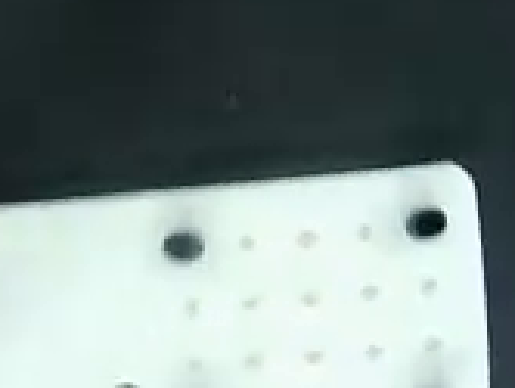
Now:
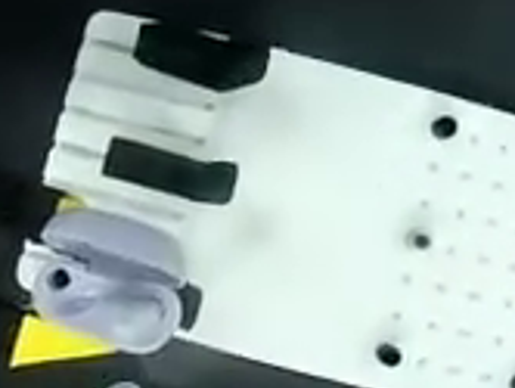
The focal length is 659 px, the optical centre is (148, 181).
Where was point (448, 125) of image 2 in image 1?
[188, 242]
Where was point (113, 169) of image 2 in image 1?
out of view
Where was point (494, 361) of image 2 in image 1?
out of view
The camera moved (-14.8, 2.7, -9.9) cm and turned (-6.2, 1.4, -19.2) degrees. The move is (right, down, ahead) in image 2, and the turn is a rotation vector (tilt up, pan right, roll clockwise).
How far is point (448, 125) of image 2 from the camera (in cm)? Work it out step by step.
In image 1: (188, 242)
Lens distortion: too large to triangulate
Depth by eye ≈ 31.1 cm
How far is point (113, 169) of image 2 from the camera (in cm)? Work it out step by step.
In image 1: out of view, so can't triangulate
Depth by eye ≈ 31.8 cm
